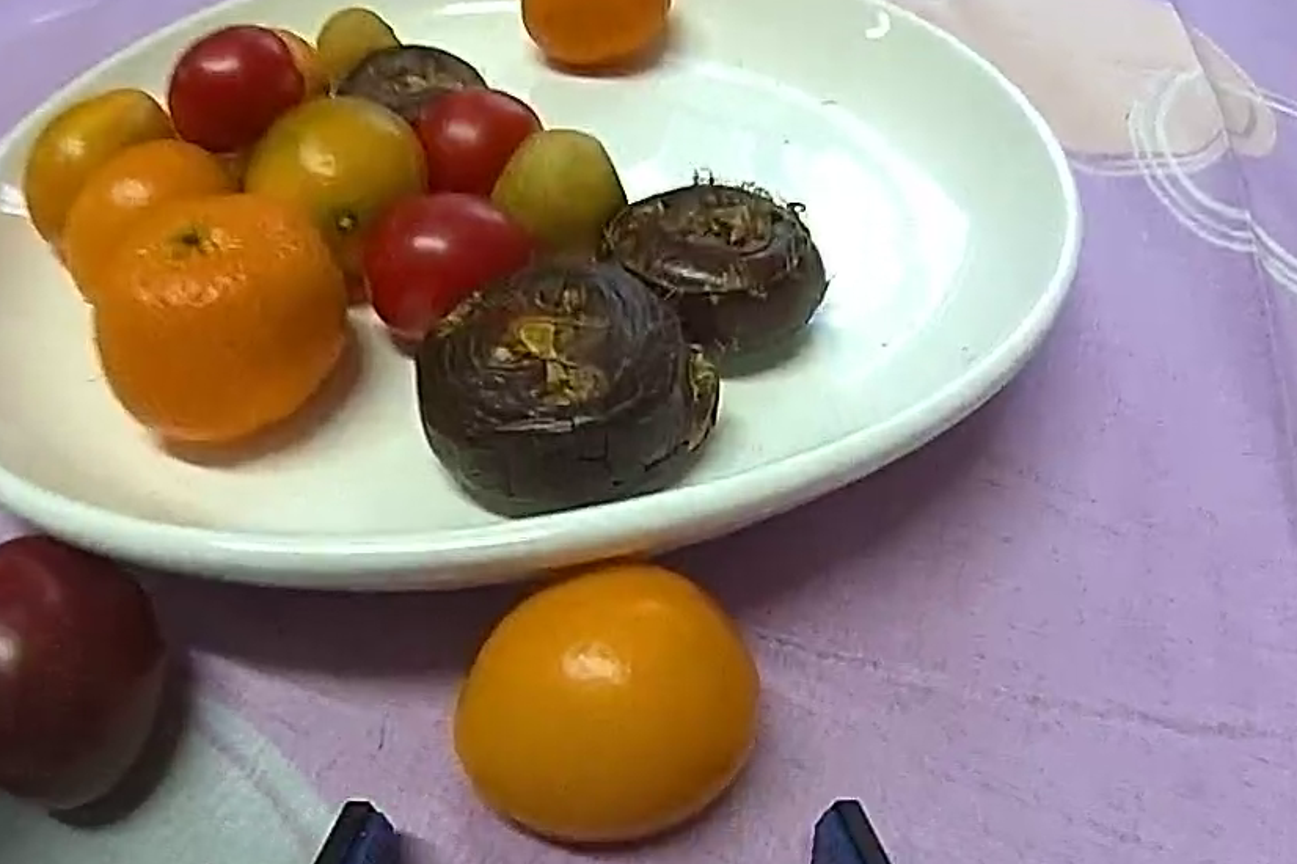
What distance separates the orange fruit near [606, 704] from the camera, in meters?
0.111 meters
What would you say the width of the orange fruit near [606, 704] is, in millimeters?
39 millimeters
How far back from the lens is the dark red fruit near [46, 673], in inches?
4.4 inches
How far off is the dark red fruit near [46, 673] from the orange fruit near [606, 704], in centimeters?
7.4 centimeters
